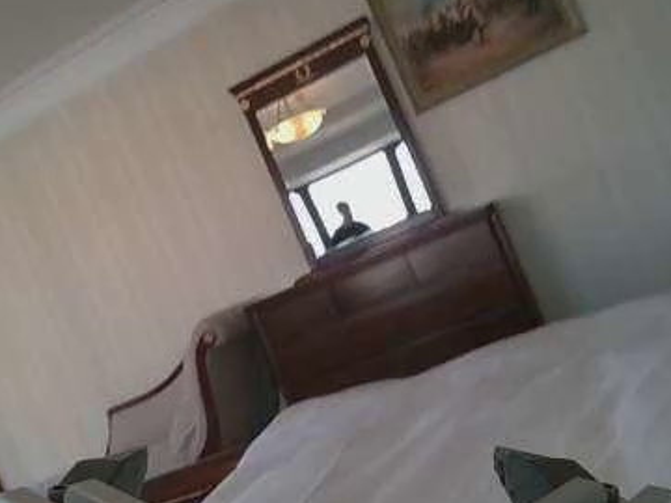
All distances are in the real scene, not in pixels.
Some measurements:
[INFO] distance point column 8, row 62 to point column 0, row 408: 1.99 m
[INFO] closer to viewer point column 114, row 231 vs point column 481, row 43: point column 481, row 43
[INFO] camera depth of point column 0, row 408: 4.15 m
[INFO] camera range to point column 131, row 334: 3.90 m
[INFO] measured distance point column 131, row 334 to point column 481, row 43: 2.30 m
[INFO] point column 485, row 481 distance from lens: 0.78 m
[INFO] distance point column 323, row 297 to point column 485, row 481: 2.36 m
[INFO] point column 8, row 62 z-depth: 3.60 m
